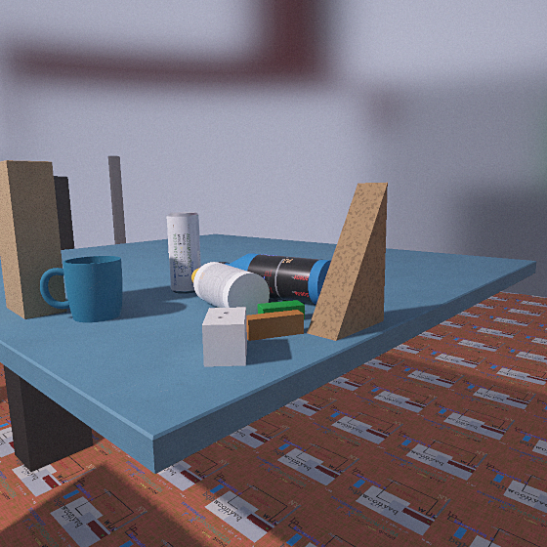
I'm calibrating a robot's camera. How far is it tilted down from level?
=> 10°
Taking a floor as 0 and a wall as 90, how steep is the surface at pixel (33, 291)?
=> 90°
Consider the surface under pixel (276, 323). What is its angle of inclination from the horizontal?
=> 90°
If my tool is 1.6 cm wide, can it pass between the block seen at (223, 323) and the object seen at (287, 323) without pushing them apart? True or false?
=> false
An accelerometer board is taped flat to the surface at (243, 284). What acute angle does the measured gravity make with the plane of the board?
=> 0°
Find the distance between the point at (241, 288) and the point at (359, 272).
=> 15.6 cm
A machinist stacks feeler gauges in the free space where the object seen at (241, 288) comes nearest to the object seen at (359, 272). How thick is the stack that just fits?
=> 8.7 cm
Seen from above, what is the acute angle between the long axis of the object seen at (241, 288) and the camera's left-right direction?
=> 59°
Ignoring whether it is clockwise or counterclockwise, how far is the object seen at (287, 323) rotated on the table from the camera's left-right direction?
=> 20°
